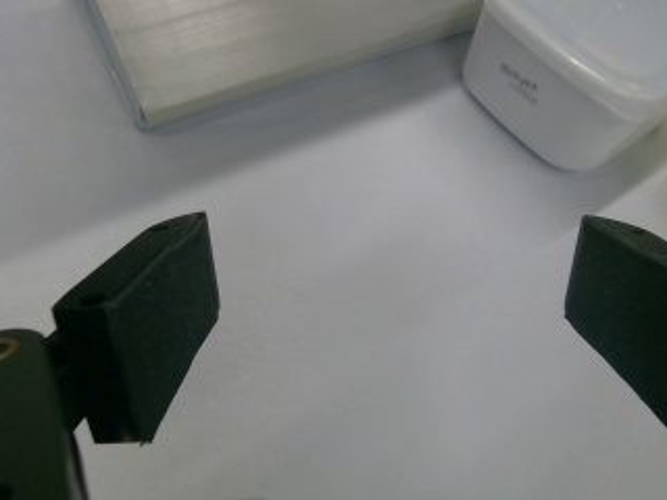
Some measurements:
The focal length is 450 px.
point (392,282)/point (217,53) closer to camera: point (392,282)
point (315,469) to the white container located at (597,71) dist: 0.212 meters
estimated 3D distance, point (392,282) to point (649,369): 0.140 meters
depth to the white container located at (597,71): 0.200 meters
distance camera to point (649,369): 0.078 meters
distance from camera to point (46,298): 0.202 meters
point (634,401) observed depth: 0.195 meters
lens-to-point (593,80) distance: 0.199 meters
